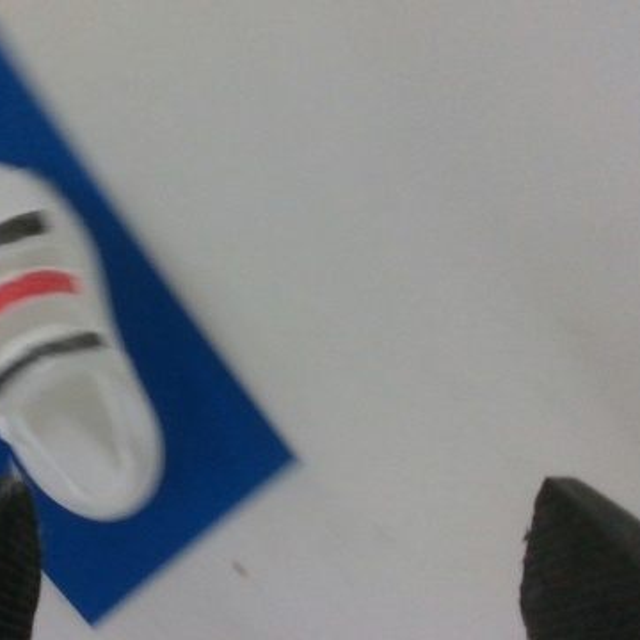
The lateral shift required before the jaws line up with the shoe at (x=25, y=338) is 0.076 metres to the left.
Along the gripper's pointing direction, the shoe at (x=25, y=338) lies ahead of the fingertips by 0.139 metres.
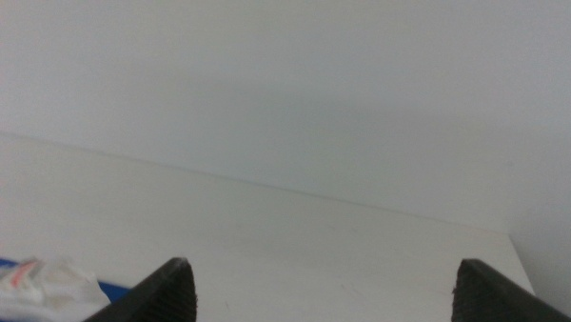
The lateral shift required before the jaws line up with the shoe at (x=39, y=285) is 0.232 metres to the left.
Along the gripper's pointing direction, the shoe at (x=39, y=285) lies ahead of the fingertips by 0.209 metres.
